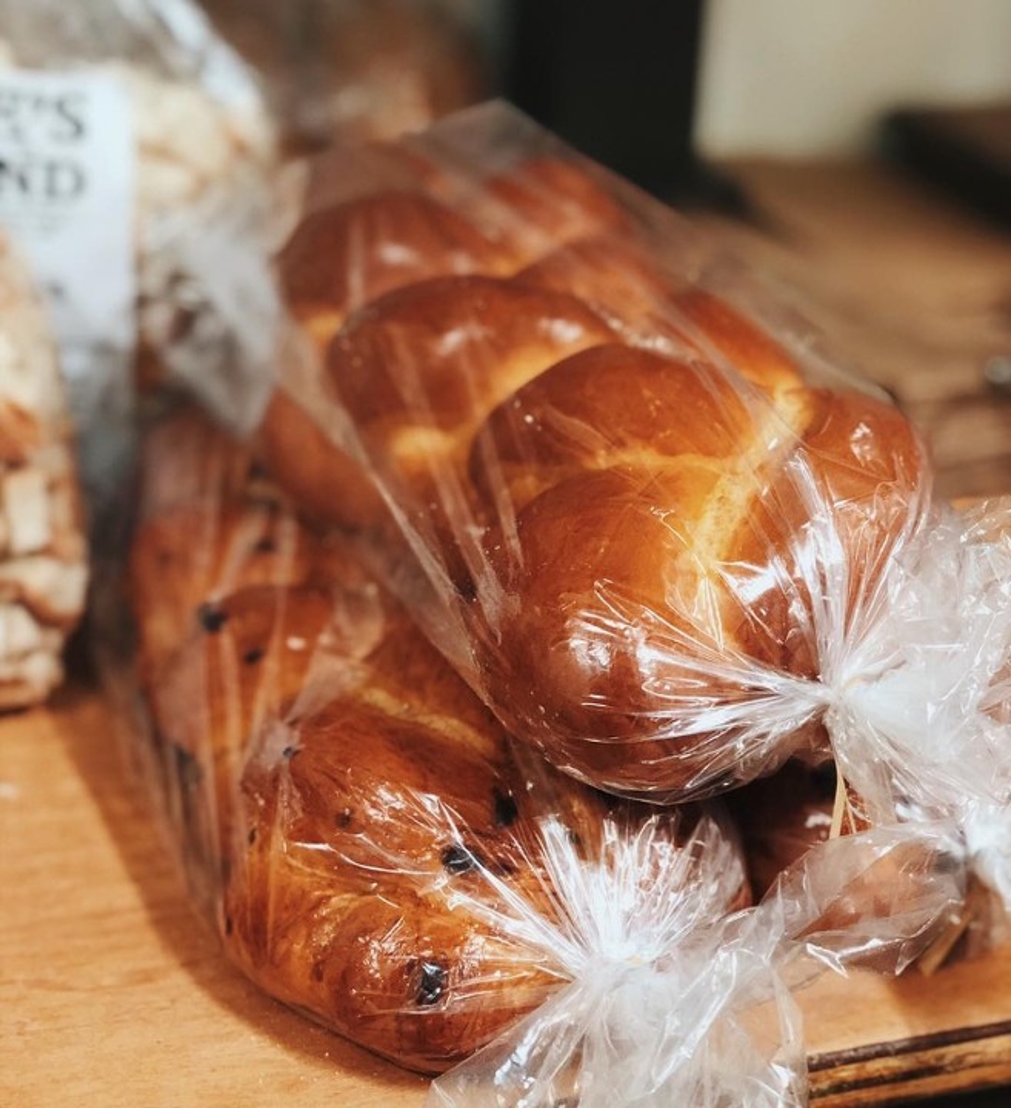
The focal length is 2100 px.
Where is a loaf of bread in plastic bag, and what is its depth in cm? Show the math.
Position in the image: (587, 459)
Endpoints: (333, 186), (817, 740)
Span in pixels = sqrt((817 - 333)^2 + (740 - 186)^2) = 736 px
Physical span: about 19.0 cm
Depth = focal length * physical span / span in pixels = 2100 * 19.0 / 736 = 54.2 cm
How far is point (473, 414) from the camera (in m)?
0.586
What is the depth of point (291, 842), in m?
0.529
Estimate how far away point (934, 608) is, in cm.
50.6
